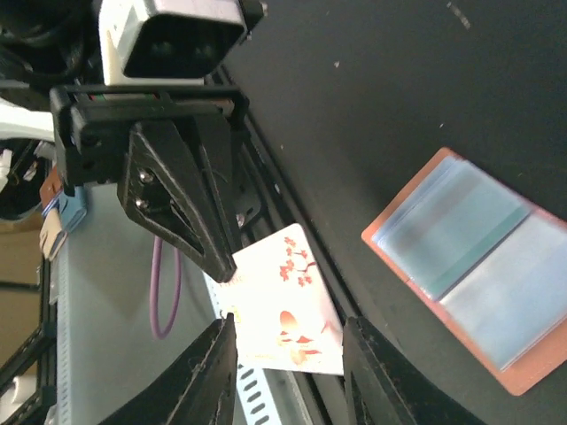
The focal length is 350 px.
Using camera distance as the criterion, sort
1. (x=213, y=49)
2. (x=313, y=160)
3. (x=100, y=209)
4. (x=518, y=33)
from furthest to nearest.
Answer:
1. (x=100, y=209)
2. (x=313, y=160)
3. (x=518, y=33)
4. (x=213, y=49)

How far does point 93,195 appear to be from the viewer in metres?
0.713

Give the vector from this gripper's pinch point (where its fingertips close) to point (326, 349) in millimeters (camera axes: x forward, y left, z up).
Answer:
(26, -14, -14)

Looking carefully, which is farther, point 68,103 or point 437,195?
point 437,195

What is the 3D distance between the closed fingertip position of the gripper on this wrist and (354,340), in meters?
0.023

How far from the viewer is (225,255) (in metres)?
0.154

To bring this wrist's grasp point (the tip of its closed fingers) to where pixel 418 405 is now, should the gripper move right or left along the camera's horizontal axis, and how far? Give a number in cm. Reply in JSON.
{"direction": "right", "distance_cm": 1.8}

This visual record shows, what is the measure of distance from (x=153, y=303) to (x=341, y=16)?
1.411ft

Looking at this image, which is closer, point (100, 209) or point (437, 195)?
point (437, 195)

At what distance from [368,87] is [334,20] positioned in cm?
12.5

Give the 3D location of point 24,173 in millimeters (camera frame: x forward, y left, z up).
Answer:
(1087, 810, 126)

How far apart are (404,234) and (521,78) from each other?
154mm

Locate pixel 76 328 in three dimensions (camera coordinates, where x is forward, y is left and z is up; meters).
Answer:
(0.600, 0.356, -0.200)

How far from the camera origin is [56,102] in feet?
0.485

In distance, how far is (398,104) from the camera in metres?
0.335

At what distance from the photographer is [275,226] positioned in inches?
15.16

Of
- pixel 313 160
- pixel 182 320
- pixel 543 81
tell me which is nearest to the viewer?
pixel 543 81

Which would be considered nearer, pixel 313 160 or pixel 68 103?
pixel 68 103

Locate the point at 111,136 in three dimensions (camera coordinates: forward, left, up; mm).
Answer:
(156, 76, 35)

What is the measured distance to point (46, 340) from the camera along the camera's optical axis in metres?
0.628

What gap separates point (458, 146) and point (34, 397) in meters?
0.728

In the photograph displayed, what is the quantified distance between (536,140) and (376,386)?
0.891ft

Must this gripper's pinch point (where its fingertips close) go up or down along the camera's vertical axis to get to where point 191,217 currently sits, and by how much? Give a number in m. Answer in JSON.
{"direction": "up", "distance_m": 0.032}

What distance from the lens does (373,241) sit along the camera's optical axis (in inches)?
11.72

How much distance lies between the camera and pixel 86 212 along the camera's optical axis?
702 millimetres

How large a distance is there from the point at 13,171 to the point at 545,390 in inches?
52.86

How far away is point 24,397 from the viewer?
24.59 inches
